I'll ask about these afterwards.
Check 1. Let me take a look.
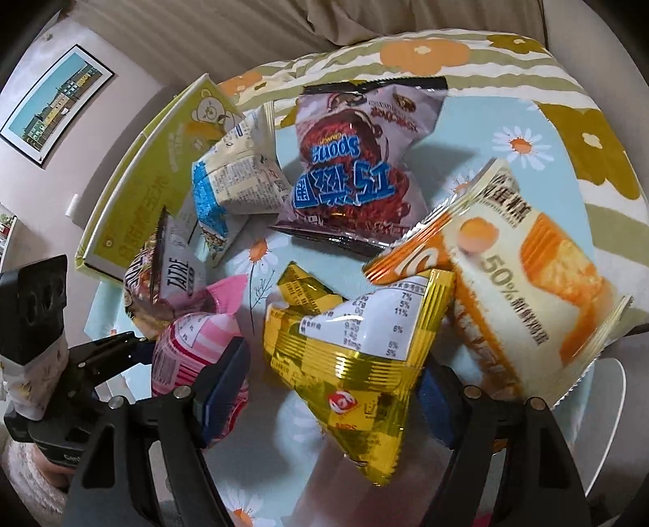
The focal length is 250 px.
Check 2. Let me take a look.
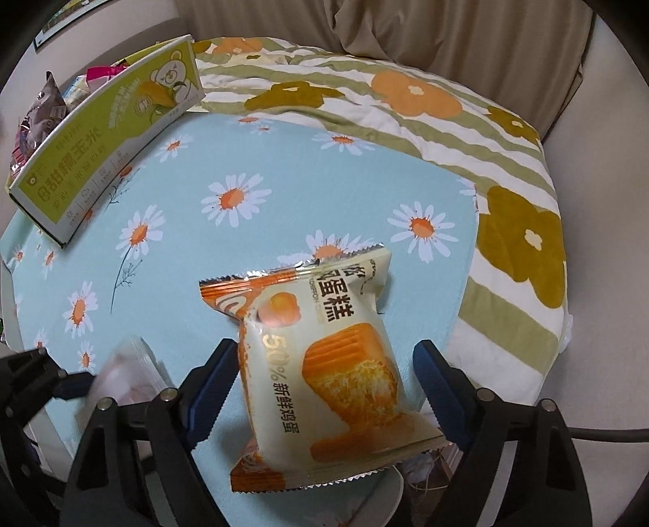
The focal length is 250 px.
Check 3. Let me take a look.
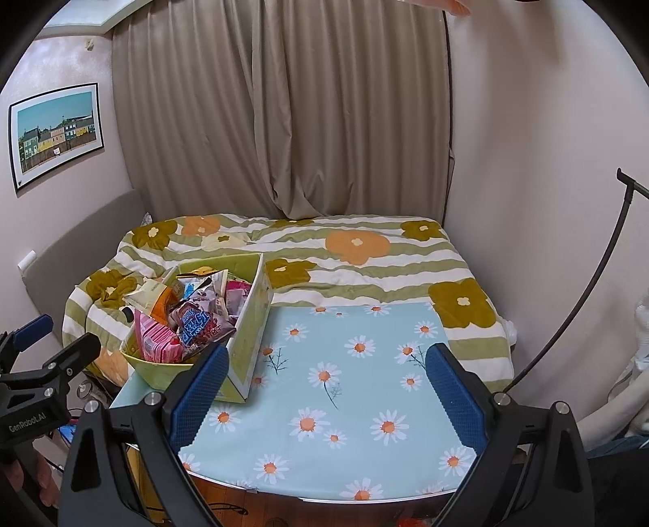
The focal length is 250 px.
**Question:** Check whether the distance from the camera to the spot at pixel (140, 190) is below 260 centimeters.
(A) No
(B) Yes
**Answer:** B

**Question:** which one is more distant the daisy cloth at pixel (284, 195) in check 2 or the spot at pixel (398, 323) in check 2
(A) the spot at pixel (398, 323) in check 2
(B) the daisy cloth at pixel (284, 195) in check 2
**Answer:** B

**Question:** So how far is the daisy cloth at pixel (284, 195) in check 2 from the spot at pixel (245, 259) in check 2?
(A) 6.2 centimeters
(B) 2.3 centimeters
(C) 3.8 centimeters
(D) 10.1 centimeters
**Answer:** A

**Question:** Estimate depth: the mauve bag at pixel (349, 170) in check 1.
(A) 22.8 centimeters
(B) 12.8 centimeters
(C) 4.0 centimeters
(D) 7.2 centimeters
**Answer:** B

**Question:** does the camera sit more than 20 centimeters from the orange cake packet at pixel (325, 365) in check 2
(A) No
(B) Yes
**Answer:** A

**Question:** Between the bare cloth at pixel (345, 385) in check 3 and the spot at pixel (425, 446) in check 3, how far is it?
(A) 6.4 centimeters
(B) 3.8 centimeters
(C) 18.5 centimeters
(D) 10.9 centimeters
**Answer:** C

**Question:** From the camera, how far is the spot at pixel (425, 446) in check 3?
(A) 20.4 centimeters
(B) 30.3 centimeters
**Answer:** B

